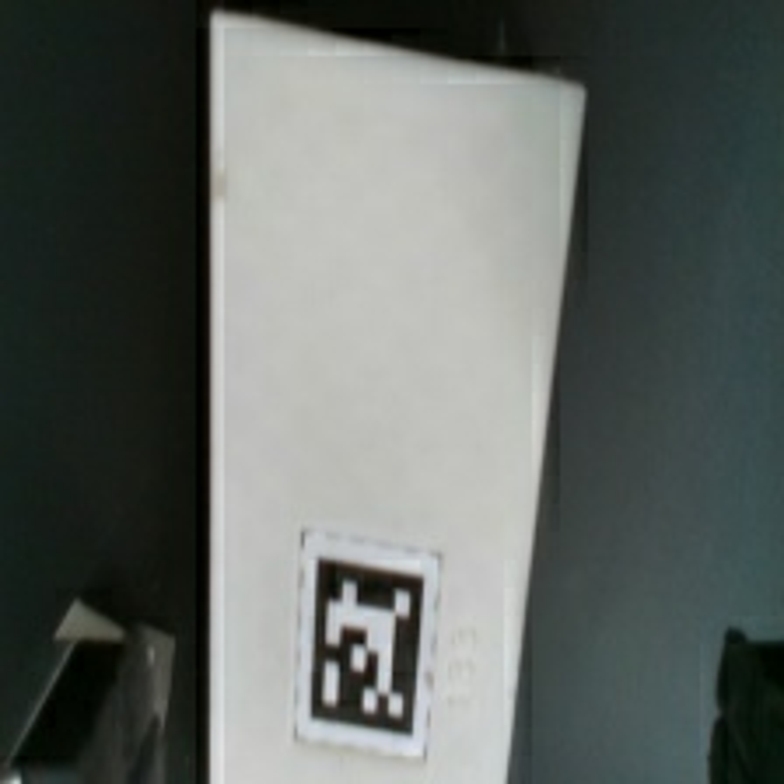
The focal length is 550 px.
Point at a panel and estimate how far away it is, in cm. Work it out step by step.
Position in the image: (386, 351)
Opposite edges: (211, 397), (547, 397)
Size in the image = 547 - 211 = 336 px
Real size ≈ 5.8 cm
Distance from the camera = focal length × real size / size in the image = 550 × 5.8 / 336 = 9.5 cm
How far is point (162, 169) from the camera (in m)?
0.12
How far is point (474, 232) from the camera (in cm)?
9.0
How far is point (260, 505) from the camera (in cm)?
9.9
